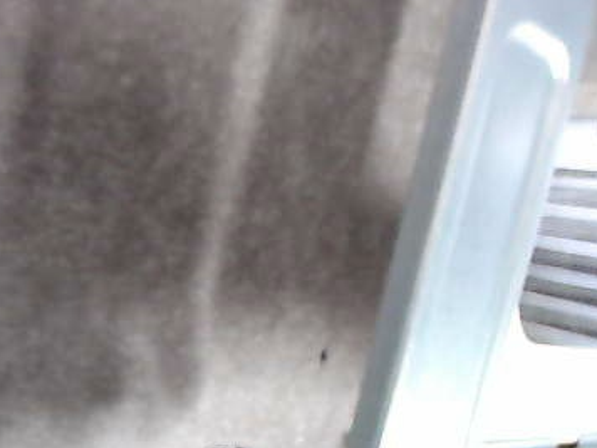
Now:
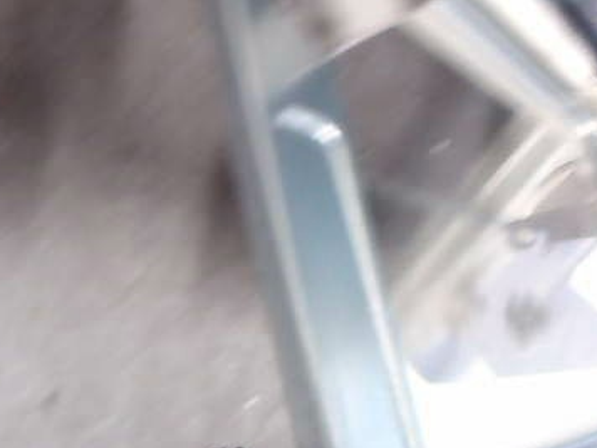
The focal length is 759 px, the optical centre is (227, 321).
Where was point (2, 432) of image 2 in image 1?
[278, 389]
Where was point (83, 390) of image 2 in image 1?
[358, 351]
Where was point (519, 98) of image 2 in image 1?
out of view
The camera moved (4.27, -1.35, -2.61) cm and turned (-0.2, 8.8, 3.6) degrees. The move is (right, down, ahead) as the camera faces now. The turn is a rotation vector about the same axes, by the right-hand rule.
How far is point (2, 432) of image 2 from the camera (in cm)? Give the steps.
Same point in image 1: (278, 389)
Lens distortion: small
With the camera's turn undone = (278, 389) rotated by (0.2, -8.8, -3.6) degrees = (165, 387)
Parallax in x = 165 − 2 = 163 px
Pixels from centre = 165 − 227 = -62 px
Depth = (focal length × move right − pixels from centre × move ahead) ÷ parallax = (759 × 4.27 − (-62) × (-2.61)) ÷ 163 = (3240.93 − 161.82) ÷ 163 = 3079.11 ÷ 163 = 18.9 cm
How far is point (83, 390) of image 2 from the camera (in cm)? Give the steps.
Same point in image 1: (358, 351)
Lens distortion: small
With the camera's turn undone = (358, 351) rotated by (0.2, -8.8, -3.6) degrees = (242, 343)
Parallax in x = 242 − 83 = 159 px
Pixels from centre = 242 − 227 = 15 px
Depth = (focal length × move right − pixels from centre × move ahead) ÷ parallax = (759 × 4.27 − 15 × (-2.61)) ÷ 159 = (3240.93 − (-39.15)) ÷ 159 = 3280.08 ÷ 159 = 20.6 cm
